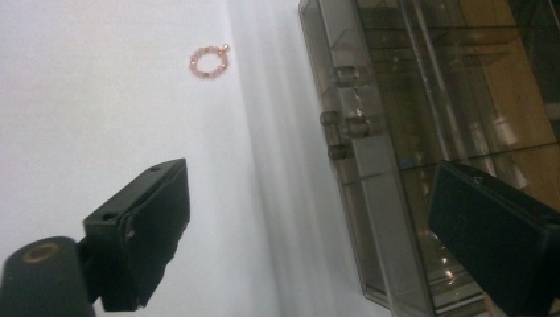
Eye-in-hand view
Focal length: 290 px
Give me the depth of pixel (128, 156). 19.1 centimetres
Please tell me the depth of pixel (33, 173) as seen from the camera. 17.7 centimetres
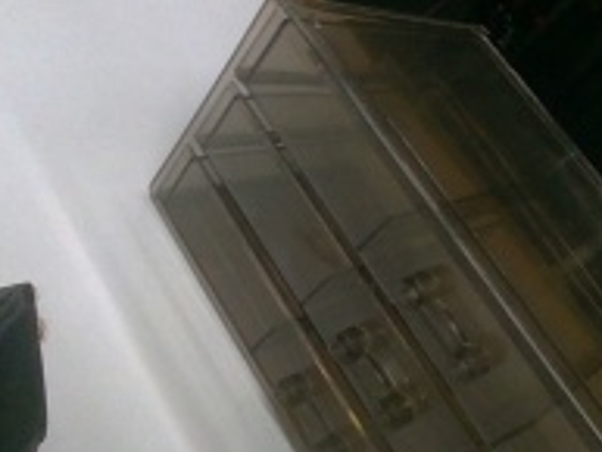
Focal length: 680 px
Give me the depth of the box located at (422, 257). 20.3 centimetres
Please tell me the depth of pixel (257, 204) as seen from the camera. 24.5 centimetres
